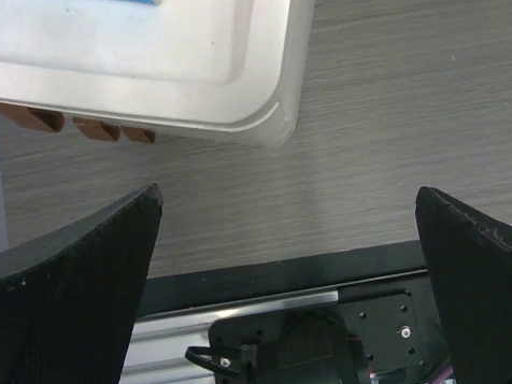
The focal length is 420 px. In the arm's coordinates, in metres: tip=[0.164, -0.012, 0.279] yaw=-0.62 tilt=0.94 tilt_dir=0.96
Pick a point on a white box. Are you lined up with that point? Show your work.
White box: pixel (215, 40)
Where the gripper would land if lowered vertically: (301, 175)
Error right in the picture ≈ -0.033 m
Error up in the picture ≈ 0.062 m
Picture right, in the arm's axes = (cos(yaw), sin(yaw)) = (cos(-0.62), sin(-0.62)) = (0.814, -0.581)
Picture up, in the arm's axes = (-sin(yaw), cos(yaw)) = (0.581, 0.814)
Move = error right · picture right + error up · picture up = -0.033 · (0.814, -0.581) + 0.062 · (0.581, 0.814) = (0.009, 0.070) m
Goal = tip + move = (0.164, -0.012) + (0.009, 0.070) = (0.173, 0.058) m
Length of the move = √(0.009² + 0.070²) = 0.071 m
Lined up (within 0.02 m)? 0.071 ≥ 0.02, so no
